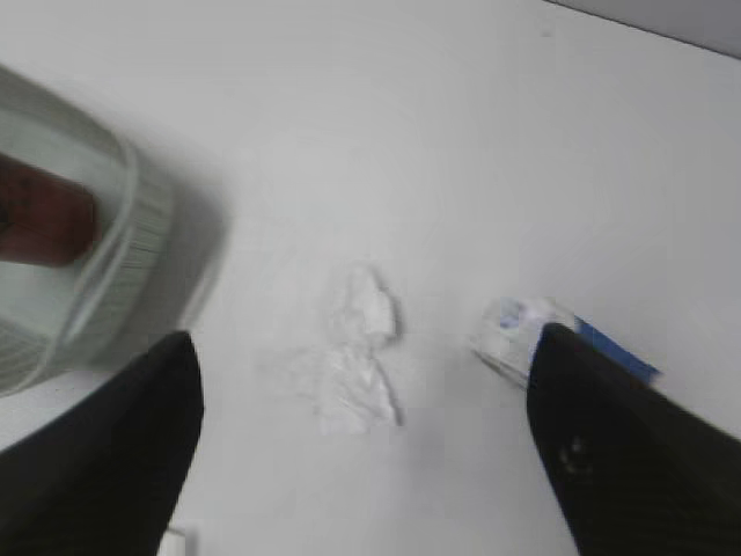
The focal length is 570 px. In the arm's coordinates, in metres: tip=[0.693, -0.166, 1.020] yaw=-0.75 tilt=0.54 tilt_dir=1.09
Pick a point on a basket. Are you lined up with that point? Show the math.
Basket: at (134, 250)
Spot straight below the gripper: (420, 331)
Gap right in the picture ~ -0.160 m
Gap up in the picture ~ 0.048 m
Picture right, in the arm's axes = (cos(yaw), sin(yaw)) = (cos(-0.75), sin(-0.75)) = (0.732, -0.682)
Picture up, in the arm's axes = (-sin(yaw), cos(yaw)) = (0.682, 0.732)
Move = gap right * picture right + gap up * picture up = -0.160 * (0.732, -0.682) + 0.048 * (0.682, 0.732) = (-0.084, 0.144) m
New position = tip + move = (0.693, -0.166) + (-0.084, 0.144) = (0.609, -0.022) m
Distance to move = sqrt((-0.084)**2 + 0.144**2) = 0.167 m
Lined up (within 0.02 m)? 0.167 >= 0.02, so no
